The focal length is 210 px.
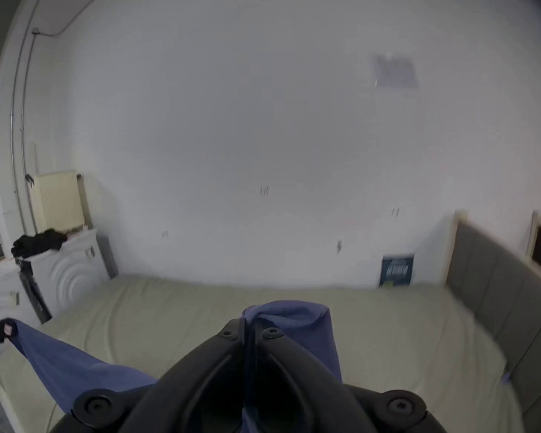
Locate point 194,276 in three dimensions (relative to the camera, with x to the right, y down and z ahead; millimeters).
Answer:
(-457, 358, 1188)

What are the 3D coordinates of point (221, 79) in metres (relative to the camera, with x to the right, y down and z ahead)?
(-0.221, -0.672, 0.886)

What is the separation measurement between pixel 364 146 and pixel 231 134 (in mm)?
603

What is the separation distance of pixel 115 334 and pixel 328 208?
109.5 centimetres

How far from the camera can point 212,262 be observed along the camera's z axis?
1.136 m

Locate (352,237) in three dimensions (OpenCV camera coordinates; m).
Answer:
(0.388, 0.092, 0.952)

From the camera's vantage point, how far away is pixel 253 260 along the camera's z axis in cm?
108.0

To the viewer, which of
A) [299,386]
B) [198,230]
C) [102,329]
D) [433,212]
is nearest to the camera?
[299,386]

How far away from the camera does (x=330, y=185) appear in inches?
36.25

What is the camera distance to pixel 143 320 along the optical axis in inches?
29.90

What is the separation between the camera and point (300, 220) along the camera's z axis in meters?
0.985

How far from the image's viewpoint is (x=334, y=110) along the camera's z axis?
0.835 metres

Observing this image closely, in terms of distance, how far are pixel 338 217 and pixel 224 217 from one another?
554 millimetres

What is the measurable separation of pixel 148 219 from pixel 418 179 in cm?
148.0

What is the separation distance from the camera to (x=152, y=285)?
1.079 m

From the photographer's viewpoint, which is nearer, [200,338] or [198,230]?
[200,338]

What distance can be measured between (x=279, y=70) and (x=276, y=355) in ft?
3.427

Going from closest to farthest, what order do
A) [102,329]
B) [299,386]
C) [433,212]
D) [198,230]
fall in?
[299,386] → [102,329] → [433,212] → [198,230]

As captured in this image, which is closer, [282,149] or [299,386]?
[299,386]

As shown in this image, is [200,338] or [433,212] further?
[433,212]

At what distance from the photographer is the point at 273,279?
1.081 metres

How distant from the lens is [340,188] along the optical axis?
0.914 metres

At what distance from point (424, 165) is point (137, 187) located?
1.552 metres
